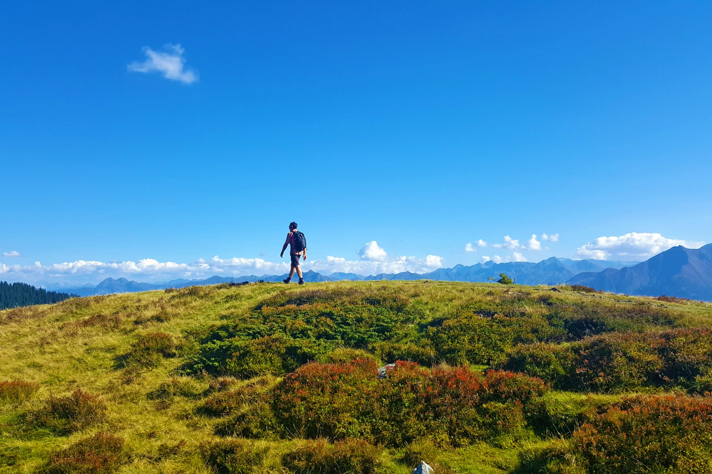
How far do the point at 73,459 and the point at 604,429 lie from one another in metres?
11.0

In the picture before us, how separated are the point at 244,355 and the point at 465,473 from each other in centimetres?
962

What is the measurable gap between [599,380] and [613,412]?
2.96m

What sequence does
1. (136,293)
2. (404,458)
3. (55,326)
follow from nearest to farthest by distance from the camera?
(404,458)
(55,326)
(136,293)

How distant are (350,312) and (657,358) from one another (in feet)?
40.9

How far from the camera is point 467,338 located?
14.4 m

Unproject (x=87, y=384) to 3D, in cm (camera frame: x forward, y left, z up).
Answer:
(1244, 950, -521)

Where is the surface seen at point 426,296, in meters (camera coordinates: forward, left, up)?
(21.08, -4.19, -3.54)

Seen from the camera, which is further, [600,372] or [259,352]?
[259,352]

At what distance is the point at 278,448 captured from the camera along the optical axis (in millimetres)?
7957

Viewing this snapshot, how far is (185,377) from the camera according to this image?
500 inches

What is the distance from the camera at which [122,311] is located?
2183 cm

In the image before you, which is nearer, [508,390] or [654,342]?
[508,390]

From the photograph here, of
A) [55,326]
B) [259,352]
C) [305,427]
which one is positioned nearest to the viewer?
[305,427]

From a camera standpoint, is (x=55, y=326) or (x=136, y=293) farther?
(x=136, y=293)

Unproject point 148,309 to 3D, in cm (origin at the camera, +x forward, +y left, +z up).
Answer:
(2172, 1280, -446)

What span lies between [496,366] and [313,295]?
1224 cm

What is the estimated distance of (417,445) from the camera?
7.77m

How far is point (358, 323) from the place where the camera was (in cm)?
1725

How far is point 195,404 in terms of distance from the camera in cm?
1083

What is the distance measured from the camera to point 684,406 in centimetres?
755

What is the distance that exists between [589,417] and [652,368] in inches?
161

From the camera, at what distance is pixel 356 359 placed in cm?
1239
